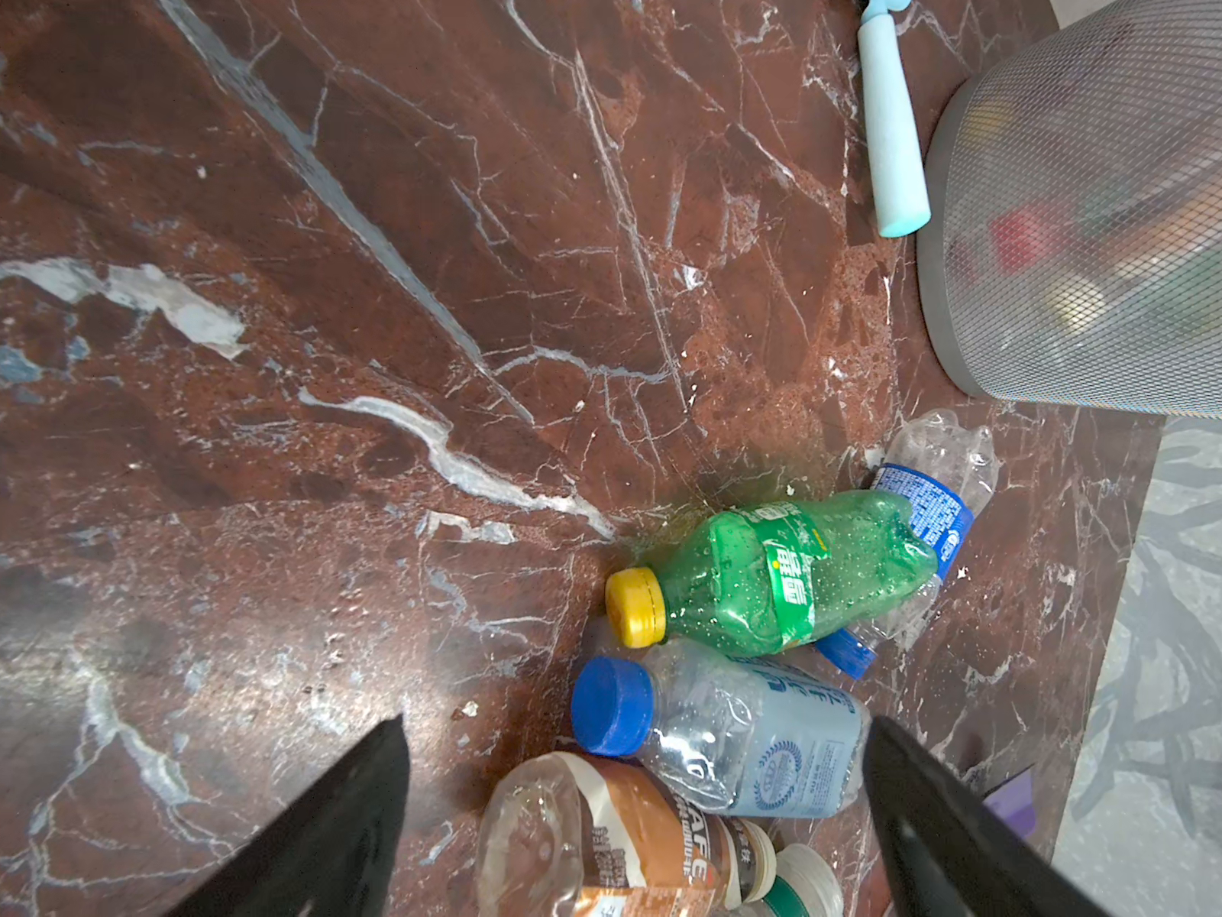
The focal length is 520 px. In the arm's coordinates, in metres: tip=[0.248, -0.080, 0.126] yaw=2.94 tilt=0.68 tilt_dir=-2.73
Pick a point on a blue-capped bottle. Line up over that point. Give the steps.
Blue-capped bottle: pixel (747, 737)
Where the gripper would land: (454, 575)
Offset right in the image ≈ 0.098 m
Offset up in the image ≈ -0.066 m
Image right, in the arm's axes = (cos(yaw), sin(yaw)) = (cos(2.94), sin(2.94)) = (-0.980, 0.200)
Image up, in the arm's axes = (-sin(yaw), cos(yaw)) = (-0.200, -0.980)
Move = offset right × image right + offset up × image up = 0.098 × (-0.980, 0.200) + (-0.066) × (-0.200, -0.980) = (-0.083, 0.084) m
New position = tip + move = (0.248, -0.080) + (-0.083, 0.084) = (0.165, 0.004) m
Distance to move = √((-0.083)² + 0.084²) = 0.118 m
Lined up before the move (within 0.02 m)? 0.118 ≥ 0.02, so no
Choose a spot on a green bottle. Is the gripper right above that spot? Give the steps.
Green bottle: pixel (783, 571)
Where the gripper would land: (454, 575)
Offset right in the image ≈ 0.119 m
Offset up in the image ≈ -0.005 m
Image right, in the arm's axes = (cos(yaw), sin(yaw)) = (cos(2.94), sin(2.94)) = (-0.980, 0.200)
Image up, in the arm's axes = (-sin(yaw), cos(yaw)) = (-0.200, -0.980)
Move = offset right × image right + offset up × image up = 0.119 × (-0.980, 0.200) + (-0.005) × (-0.200, -0.980) = (-0.116, 0.029) m
New position = tip + move = (0.248, -0.080) + (-0.116, 0.029) = (0.132, -0.051) m
Distance to move = √((-0.116)² + 0.029²) = 0.120 m
Lined up (within 0.02 m)? 0.120 ≥ 0.02, so no
